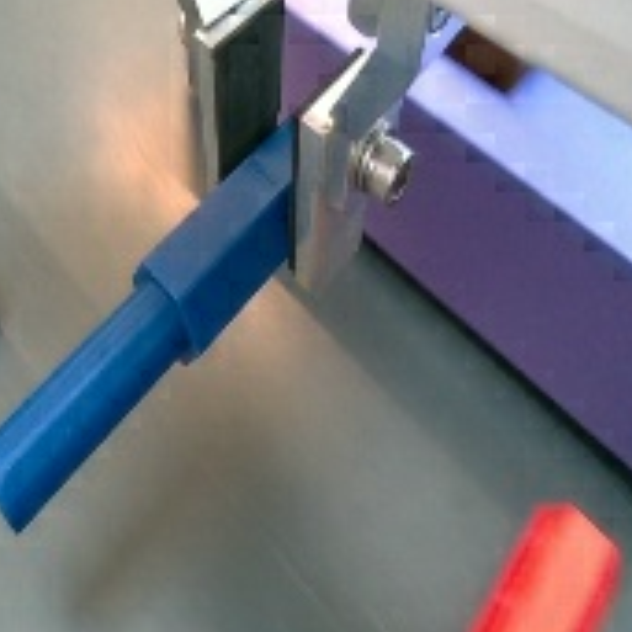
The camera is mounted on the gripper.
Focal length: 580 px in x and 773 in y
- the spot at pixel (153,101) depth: 256mm
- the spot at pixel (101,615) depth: 148mm
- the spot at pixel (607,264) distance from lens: 168mm
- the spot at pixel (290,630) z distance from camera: 155mm
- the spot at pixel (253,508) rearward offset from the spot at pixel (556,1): 103mm
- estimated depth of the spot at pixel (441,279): 210mm
